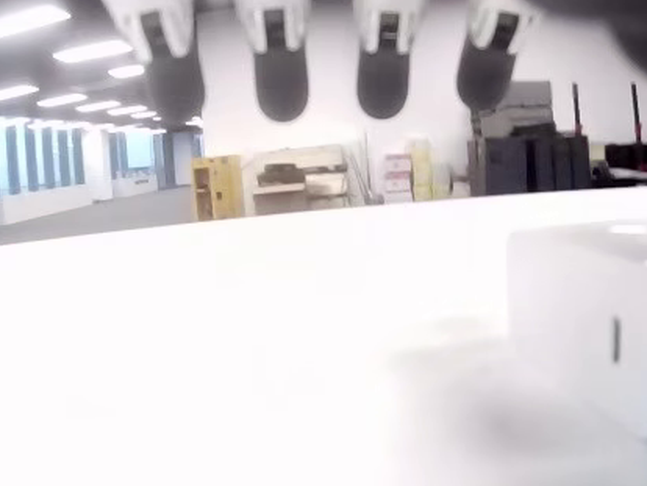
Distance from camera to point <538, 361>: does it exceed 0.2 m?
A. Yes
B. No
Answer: B
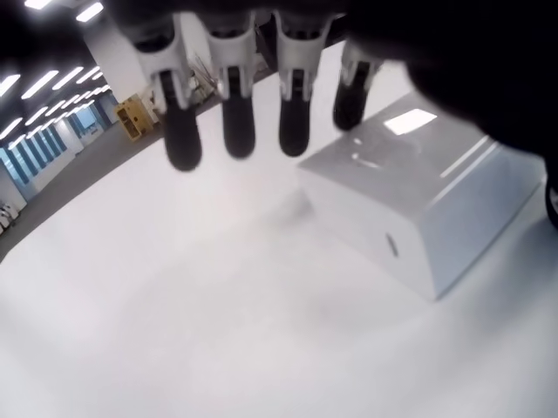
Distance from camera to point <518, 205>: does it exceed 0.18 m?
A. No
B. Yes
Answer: A
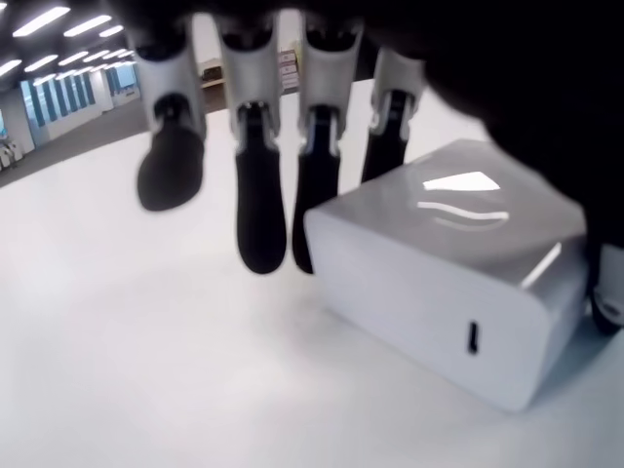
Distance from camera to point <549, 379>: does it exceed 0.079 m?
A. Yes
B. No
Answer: B
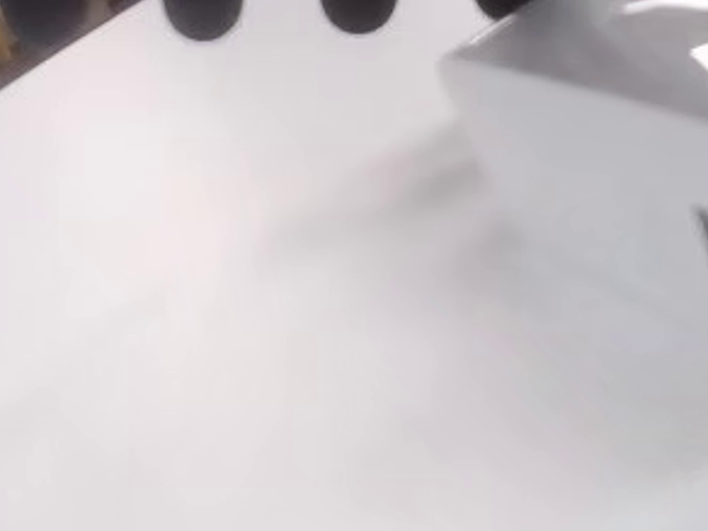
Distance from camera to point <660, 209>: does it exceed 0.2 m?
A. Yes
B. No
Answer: B
